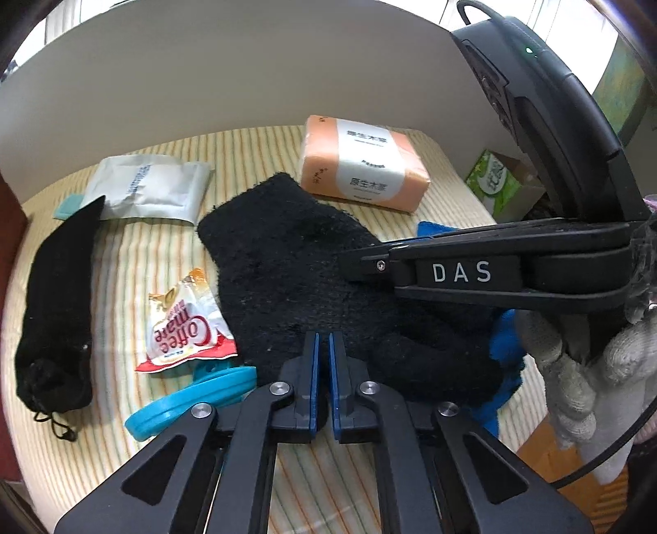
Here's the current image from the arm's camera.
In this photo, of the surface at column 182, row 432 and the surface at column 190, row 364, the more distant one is the surface at column 190, row 364.
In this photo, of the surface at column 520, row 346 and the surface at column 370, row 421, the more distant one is the surface at column 520, row 346.
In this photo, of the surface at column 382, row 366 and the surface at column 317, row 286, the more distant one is the surface at column 317, row 286.
